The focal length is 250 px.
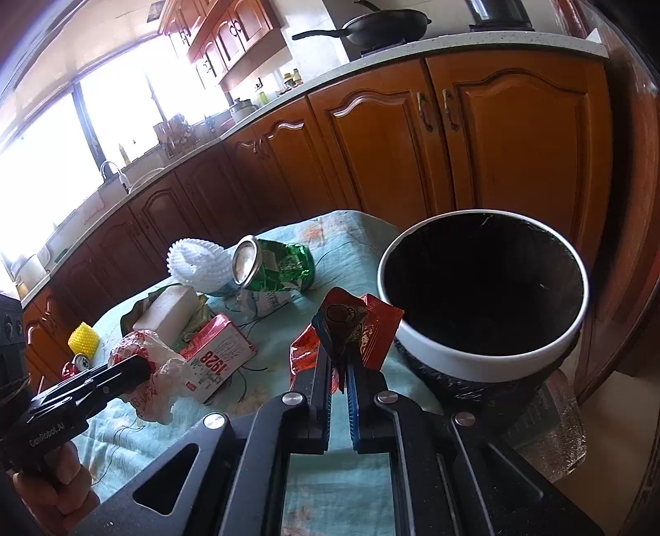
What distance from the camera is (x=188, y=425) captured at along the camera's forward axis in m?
0.188

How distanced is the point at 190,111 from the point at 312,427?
2.382 meters

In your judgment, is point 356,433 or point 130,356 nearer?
point 356,433

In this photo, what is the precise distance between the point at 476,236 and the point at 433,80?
48.2cm

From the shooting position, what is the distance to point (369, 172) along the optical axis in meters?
0.811

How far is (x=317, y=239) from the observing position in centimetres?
37.1

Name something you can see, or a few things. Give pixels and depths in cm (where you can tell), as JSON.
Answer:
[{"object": "orange snack wrapper", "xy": [351, 330], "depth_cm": 11.1}, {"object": "black-lined trash bin", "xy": [486, 350]}]

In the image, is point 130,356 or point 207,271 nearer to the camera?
point 130,356

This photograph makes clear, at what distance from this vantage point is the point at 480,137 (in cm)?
47.8

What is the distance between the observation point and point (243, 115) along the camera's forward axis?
4.517 feet

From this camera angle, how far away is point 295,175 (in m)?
1.101

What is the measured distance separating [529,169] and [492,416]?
1.970 feet

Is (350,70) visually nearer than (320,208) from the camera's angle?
Yes

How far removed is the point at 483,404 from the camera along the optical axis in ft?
0.471

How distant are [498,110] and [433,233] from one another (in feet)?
1.477

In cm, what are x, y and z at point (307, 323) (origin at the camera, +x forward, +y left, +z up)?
(24.5, 2.7, -3.9)

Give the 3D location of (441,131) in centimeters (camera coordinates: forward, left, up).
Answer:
(53.8, -27.9, 39.9)

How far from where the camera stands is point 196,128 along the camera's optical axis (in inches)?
57.41
